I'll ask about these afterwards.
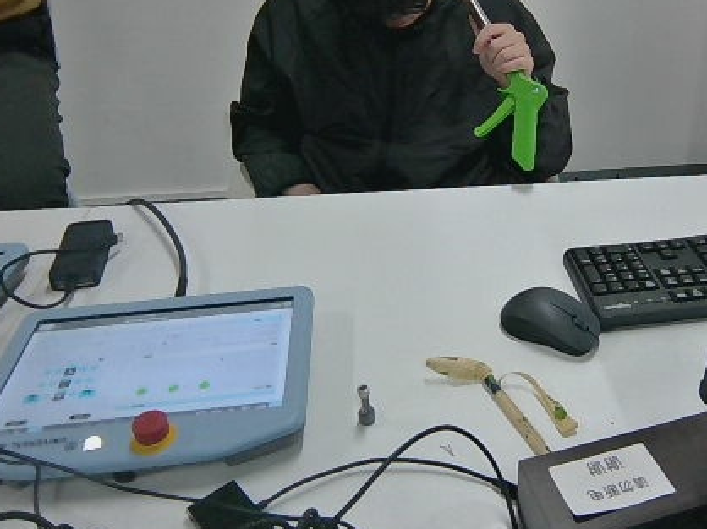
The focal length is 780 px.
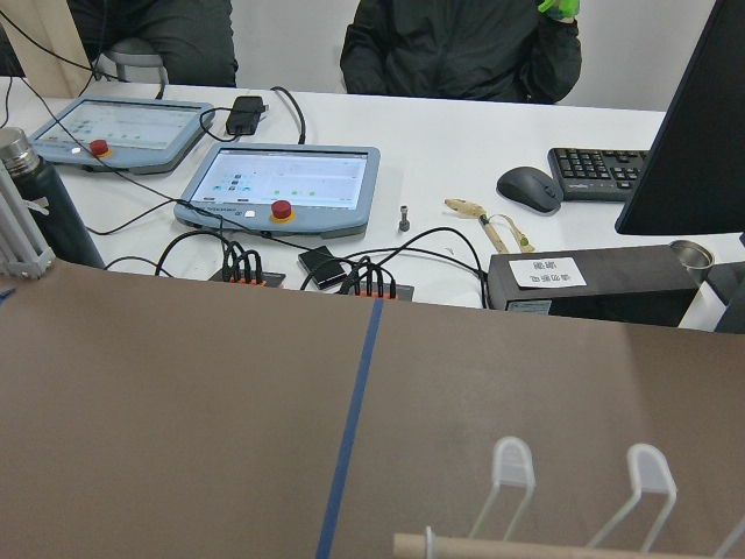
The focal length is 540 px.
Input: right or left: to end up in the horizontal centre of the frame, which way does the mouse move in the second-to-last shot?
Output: left
